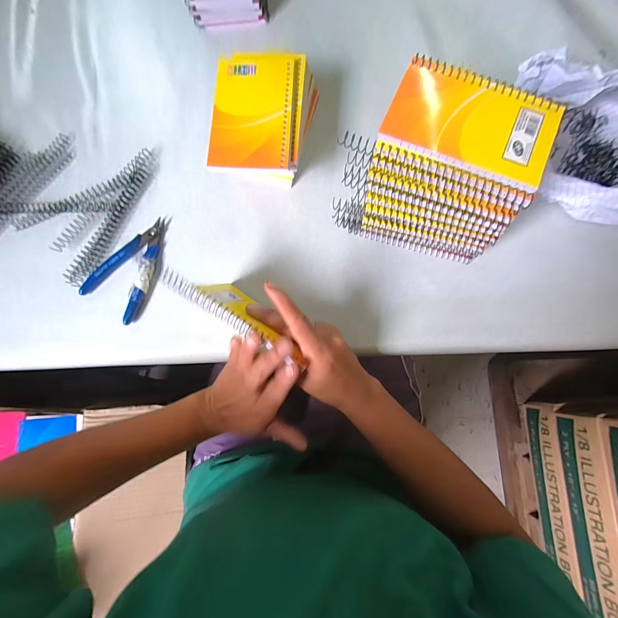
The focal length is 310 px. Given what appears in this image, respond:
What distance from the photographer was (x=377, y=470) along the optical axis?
32.5cm

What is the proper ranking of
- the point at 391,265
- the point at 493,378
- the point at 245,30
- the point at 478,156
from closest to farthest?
the point at 478,156 < the point at 391,265 < the point at 245,30 < the point at 493,378

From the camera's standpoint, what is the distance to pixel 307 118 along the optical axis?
1.275 feet

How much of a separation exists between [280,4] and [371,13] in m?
0.12

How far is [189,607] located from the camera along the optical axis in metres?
0.17

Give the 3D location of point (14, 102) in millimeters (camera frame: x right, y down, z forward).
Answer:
(-376, -263, 422)

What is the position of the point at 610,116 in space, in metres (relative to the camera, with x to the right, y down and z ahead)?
(0.362, -0.230, 0.369)

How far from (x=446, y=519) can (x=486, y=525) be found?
1.39 inches

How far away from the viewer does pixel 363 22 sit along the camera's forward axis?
42.8 cm

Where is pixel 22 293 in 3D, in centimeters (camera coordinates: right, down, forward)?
(-32.7, -1.6, 36.8)

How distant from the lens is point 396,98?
0.26 m

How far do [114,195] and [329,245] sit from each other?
0.865ft

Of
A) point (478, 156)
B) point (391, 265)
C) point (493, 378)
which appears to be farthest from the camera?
point (493, 378)

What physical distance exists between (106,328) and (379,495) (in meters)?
0.34

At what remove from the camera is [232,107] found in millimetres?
332

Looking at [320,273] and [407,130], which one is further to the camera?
[320,273]

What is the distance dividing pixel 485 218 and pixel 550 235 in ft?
0.51

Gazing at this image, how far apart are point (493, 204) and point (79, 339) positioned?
439mm

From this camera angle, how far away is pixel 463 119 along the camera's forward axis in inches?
9.83

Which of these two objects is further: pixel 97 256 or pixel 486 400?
pixel 486 400

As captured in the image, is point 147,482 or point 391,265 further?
point 147,482

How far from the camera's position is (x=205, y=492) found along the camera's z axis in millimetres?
387

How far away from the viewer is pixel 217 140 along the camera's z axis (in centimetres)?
32.4
